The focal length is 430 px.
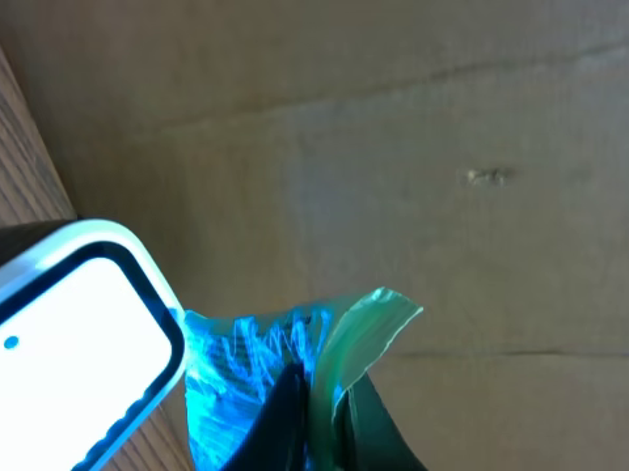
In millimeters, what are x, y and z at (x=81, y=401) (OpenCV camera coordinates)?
(-84, 60, 156)

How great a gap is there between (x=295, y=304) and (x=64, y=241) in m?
0.14

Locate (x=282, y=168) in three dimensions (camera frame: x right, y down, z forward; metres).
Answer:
(-0.016, -0.034, 0.217)

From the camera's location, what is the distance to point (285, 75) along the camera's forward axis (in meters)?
0.20

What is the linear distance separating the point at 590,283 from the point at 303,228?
0.467ft

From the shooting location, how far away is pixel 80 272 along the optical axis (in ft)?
0.49

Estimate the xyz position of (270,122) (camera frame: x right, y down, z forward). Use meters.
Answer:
(-0.021, -0.056, 0.209)

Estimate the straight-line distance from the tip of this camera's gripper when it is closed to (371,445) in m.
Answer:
0.04

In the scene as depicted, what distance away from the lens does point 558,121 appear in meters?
0.17

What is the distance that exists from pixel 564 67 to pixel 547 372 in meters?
0.15

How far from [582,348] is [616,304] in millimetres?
30

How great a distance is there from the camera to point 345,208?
217mm

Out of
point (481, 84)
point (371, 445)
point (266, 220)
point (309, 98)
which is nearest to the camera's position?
point (371, 445)

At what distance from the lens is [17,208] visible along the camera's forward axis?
0.21 metres

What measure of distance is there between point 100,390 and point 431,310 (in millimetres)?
159

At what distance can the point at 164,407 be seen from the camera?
29.7 cm

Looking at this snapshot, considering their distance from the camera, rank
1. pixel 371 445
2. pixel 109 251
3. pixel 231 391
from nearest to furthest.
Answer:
pixel 371 445 → pixel 231 391 → pixel 109 251

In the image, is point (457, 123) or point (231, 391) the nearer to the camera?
point (231, 391)

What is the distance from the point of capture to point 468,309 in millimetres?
220

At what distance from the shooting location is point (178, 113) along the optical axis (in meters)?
0.22

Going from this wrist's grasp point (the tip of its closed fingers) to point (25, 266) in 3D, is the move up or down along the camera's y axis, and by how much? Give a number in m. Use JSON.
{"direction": "up", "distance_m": 0.025}

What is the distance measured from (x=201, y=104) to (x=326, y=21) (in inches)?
2.95

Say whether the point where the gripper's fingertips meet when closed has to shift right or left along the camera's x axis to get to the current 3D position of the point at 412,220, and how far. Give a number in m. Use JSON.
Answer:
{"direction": "right", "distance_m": 0.046}

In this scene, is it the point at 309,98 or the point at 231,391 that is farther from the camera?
the point at 309,98

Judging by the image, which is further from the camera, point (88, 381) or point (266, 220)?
point (266, 220)

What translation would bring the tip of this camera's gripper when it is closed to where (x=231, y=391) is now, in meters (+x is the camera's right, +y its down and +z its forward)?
(-0.024, 0.007, 0.017)

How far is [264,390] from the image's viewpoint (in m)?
0.10
